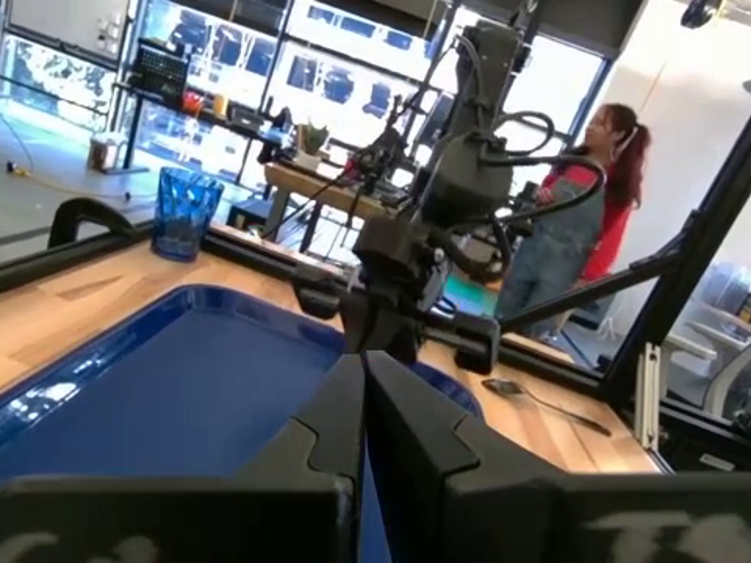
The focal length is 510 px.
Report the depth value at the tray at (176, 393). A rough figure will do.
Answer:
Looks like 42 centimeters.
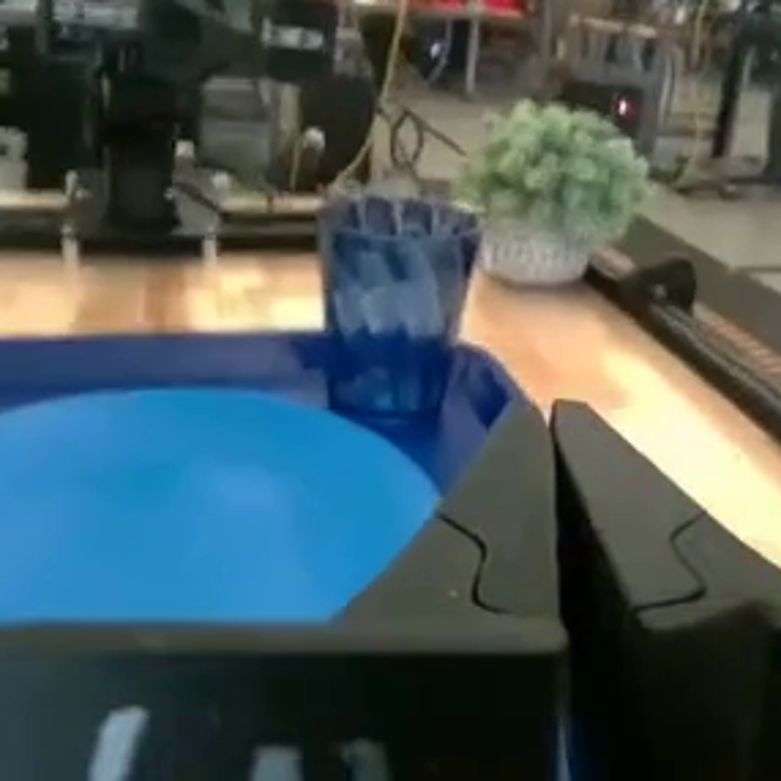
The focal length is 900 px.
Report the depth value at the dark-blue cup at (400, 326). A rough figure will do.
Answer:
Looks like 45 centimeters.
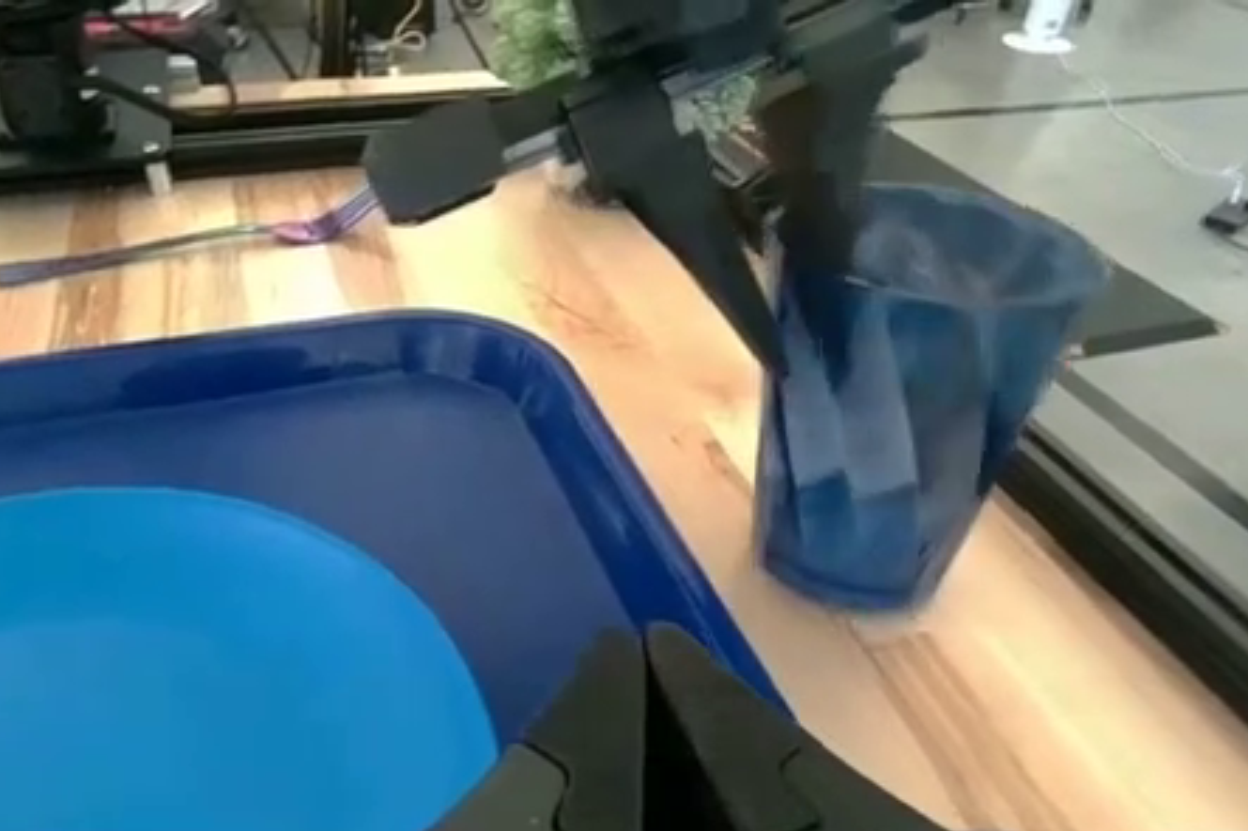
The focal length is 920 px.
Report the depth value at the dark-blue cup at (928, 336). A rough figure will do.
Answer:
Looks like 24 centimeters.
